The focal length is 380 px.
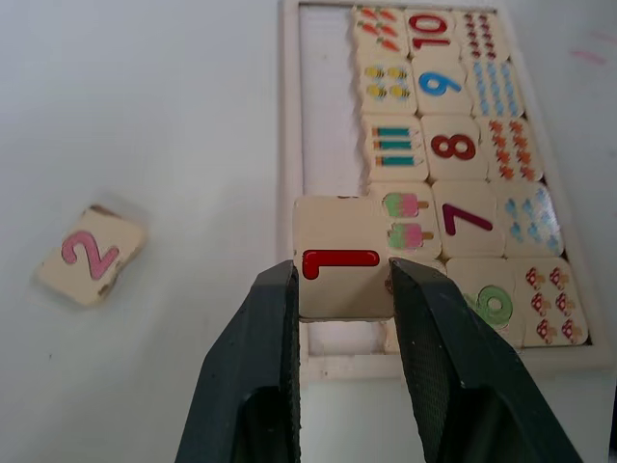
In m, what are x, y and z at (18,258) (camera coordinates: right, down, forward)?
(-0.112, 0.011, 0.145)

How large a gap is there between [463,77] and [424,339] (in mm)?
165

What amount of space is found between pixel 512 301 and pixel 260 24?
18.2 centimetres

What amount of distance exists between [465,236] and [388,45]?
4.28 inches

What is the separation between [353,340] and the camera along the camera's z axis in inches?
5.58

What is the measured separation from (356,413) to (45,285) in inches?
4.93

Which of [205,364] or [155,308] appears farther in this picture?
[155,308]

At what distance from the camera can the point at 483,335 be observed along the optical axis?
0.067 m

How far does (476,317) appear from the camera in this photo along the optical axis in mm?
70

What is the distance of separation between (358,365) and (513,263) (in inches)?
3.07

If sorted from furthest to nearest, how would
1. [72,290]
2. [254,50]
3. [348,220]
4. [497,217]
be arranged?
[254,50]
[497,217]
[72,290]
[348,220]

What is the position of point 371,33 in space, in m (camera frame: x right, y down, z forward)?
(0.033, -0.105, 0.199)

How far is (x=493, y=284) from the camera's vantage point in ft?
0.502

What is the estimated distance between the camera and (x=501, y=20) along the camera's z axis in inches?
8.46

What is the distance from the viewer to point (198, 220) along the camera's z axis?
15.7 centimetres

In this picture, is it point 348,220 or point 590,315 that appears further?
point 590,315

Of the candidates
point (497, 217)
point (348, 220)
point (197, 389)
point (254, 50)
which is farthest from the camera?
point (254, 50)

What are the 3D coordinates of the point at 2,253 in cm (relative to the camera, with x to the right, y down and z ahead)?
(-11.9, 0.9, 14.5)

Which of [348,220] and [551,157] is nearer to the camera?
[348,220]

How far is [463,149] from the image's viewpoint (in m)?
0.176

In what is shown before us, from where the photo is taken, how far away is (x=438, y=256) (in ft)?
0.510

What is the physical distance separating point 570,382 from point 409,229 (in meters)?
0.085

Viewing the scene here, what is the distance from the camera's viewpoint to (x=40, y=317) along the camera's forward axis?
0.138 metres
